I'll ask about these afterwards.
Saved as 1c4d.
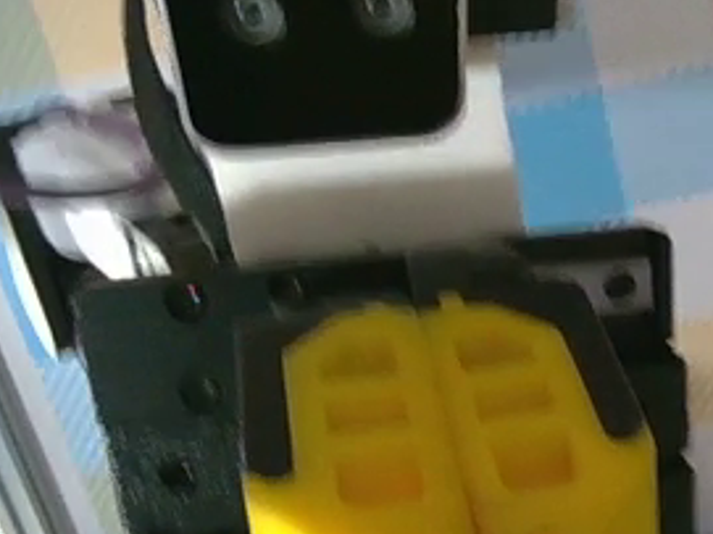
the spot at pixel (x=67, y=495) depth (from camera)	31.3 in
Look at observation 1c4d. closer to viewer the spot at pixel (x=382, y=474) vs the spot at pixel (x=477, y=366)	the spot at pixel (x=382, y=474)
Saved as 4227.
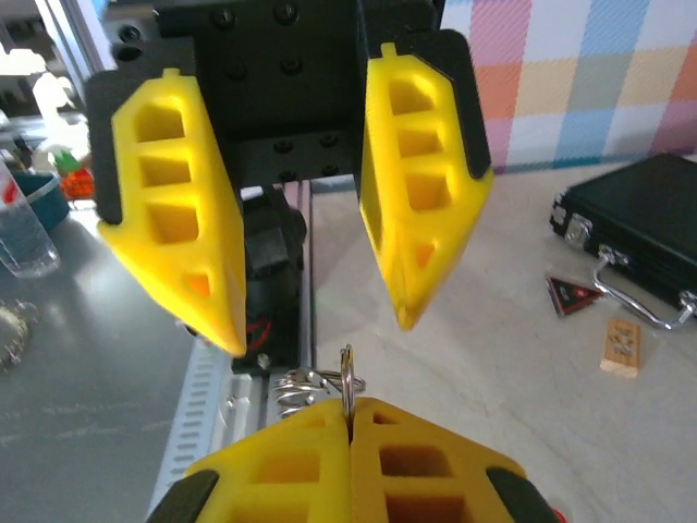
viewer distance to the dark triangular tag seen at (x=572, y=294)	18.7 in
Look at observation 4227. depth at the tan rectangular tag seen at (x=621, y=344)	16.0 in
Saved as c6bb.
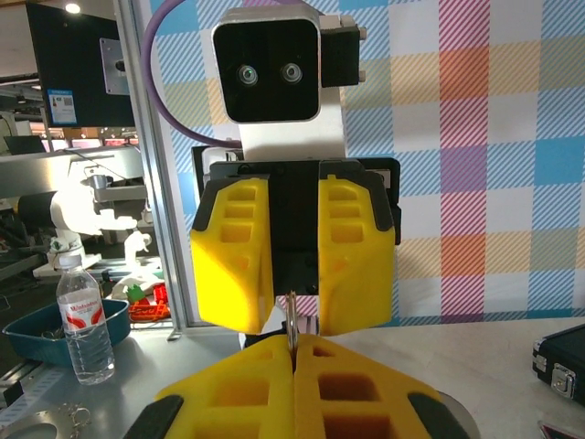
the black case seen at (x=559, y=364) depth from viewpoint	18.9 in
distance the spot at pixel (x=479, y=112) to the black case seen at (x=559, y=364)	17.2 in
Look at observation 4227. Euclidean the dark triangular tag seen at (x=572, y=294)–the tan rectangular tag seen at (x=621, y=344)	3.2 in
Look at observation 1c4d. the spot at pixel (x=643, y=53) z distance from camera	27.9 in
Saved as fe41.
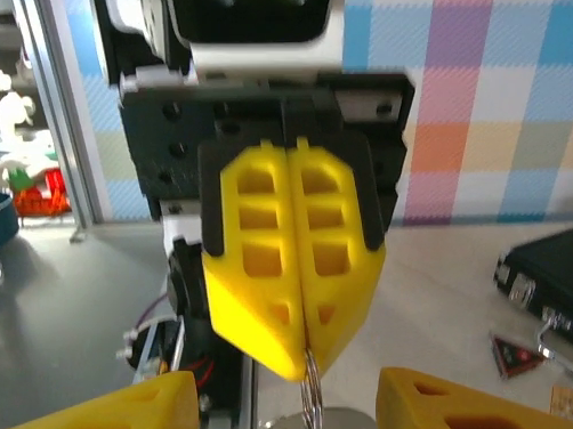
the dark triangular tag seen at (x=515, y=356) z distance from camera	19.6 in
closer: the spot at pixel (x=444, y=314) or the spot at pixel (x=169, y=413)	the spot at pixel (x=169, y=413)
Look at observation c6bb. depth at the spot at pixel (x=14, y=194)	34.0 in
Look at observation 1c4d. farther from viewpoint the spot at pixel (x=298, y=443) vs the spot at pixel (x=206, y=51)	the spot at pixel (x=206, y=51)
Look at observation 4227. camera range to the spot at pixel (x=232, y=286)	3.8 in
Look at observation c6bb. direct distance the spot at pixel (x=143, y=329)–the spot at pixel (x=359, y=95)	26.7 in
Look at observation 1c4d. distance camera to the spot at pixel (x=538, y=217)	28.9 in
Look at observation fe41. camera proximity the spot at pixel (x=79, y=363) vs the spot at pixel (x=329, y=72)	the spot at pixel (x=329, y=72)
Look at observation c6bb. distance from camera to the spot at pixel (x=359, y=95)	26.5 in
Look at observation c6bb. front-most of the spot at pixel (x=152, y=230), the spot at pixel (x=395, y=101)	the spot at pixel (x=395, y=101)
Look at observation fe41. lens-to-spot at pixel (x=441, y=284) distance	24.6 in
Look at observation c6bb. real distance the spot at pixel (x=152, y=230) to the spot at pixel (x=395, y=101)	35.8 in
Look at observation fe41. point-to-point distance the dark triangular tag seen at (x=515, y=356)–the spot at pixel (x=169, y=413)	20.5 in
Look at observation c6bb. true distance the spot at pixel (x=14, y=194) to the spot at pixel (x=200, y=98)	21.6 in
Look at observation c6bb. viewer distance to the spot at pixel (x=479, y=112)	26.2 in
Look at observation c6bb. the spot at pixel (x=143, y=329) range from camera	31.6 in
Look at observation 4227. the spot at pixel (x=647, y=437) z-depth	13.8 in
